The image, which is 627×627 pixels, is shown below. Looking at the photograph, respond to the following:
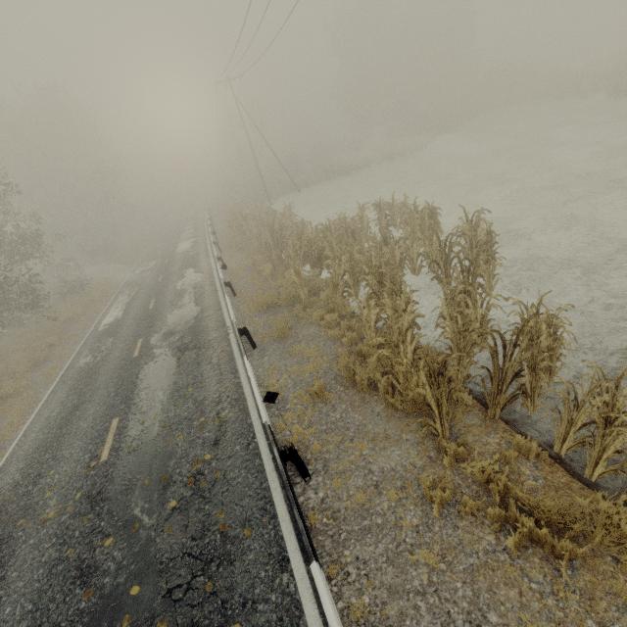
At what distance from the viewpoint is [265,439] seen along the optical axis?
21.2 feet

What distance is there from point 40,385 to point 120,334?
141 inches

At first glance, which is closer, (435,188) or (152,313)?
(152,313)

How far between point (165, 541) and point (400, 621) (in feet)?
12.5

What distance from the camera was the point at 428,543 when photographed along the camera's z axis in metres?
4.20

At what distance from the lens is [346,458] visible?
5660 millimetres

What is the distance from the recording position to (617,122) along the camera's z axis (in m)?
18.3

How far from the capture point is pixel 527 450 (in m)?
4.81

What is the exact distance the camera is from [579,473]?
4.50m

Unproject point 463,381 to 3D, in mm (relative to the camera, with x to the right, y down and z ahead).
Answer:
(3075, 1392, 6410)

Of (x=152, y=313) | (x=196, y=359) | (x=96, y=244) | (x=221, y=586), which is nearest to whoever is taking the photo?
(x=221, y=586)

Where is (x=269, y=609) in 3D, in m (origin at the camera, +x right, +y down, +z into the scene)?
(-0.56, 3.78, 4.00)

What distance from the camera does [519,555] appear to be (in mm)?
3793

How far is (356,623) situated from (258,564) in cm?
150

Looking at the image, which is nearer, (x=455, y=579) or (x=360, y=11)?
(x=455, y=579)

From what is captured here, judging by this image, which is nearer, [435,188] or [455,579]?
[455,579]

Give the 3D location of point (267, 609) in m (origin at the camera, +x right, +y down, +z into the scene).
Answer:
(-0.58, 3.79, 4.01)

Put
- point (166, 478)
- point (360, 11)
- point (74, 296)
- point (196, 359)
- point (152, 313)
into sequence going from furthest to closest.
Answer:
point (360, 11) → point (74, 296) → point (152, 313) → point (196, 359) → point (166, 478)

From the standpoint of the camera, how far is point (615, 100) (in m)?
22.8

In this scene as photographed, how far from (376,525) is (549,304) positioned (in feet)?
22.1

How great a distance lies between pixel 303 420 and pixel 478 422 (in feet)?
11.1
